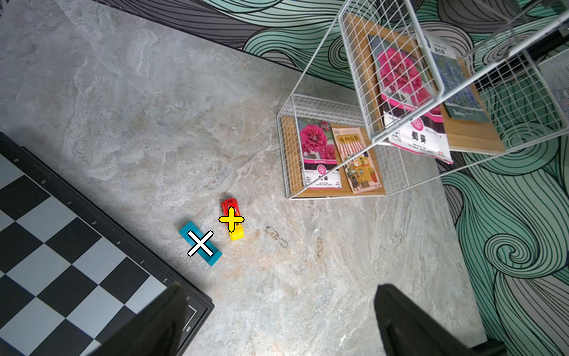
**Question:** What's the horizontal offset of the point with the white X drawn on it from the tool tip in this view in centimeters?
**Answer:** left by 13.8 centimetres

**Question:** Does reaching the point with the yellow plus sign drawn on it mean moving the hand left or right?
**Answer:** left

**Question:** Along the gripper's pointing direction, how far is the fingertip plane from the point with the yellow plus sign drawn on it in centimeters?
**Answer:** about 23.5 centimetres

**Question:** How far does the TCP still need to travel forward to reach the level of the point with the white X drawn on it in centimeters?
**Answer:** about 19.8 centimetres

